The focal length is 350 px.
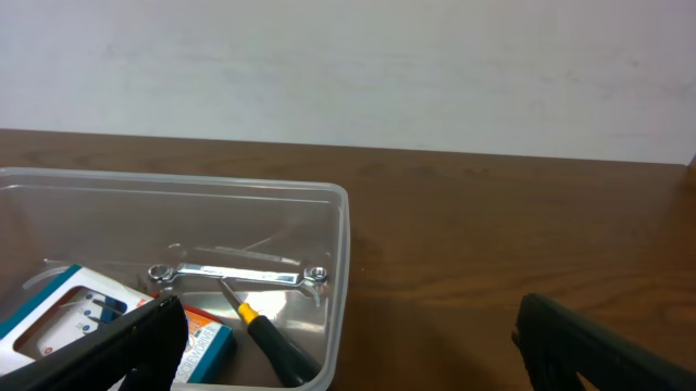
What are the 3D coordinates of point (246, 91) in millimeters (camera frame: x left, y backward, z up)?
(159, -570, 166)

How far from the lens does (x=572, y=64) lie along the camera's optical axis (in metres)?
0.53

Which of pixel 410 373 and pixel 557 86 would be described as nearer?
pixel 410 373

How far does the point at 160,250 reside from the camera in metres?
0.34

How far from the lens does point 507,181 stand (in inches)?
20.62

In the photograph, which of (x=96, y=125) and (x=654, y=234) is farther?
(x=96, y=125)

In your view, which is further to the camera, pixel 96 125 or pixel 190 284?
pixel 96 125

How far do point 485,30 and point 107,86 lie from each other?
604mm

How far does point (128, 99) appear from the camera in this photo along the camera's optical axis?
0.59 m

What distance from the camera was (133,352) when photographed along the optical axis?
7.4cm

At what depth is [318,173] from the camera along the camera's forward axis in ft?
1.73

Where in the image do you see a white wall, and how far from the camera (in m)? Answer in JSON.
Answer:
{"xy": [348, 65], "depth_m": 0.542}

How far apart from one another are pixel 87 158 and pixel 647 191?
2.770ft

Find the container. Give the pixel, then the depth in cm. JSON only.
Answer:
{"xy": [218, 194], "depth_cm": 30.0}

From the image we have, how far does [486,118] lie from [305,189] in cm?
40.6

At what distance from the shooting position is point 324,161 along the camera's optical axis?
1.837 ft

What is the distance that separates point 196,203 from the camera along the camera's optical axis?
0.31m

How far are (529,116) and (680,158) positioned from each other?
0.908 ft

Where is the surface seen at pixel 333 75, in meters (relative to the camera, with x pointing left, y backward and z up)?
(0.018, -0.549, 0.185)
